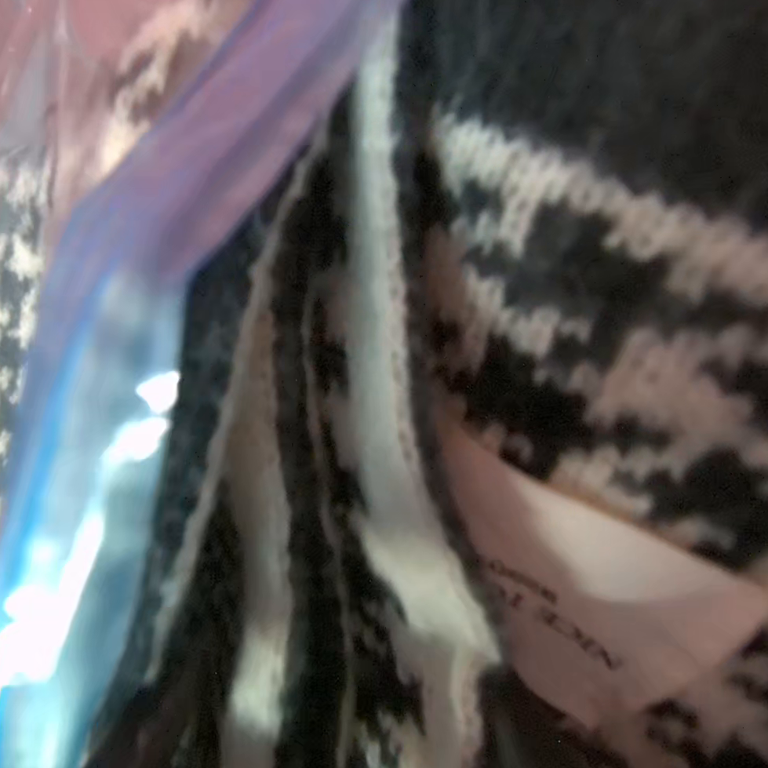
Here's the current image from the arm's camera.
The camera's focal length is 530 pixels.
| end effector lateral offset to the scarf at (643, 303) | Right by 3.9 centimeters. |
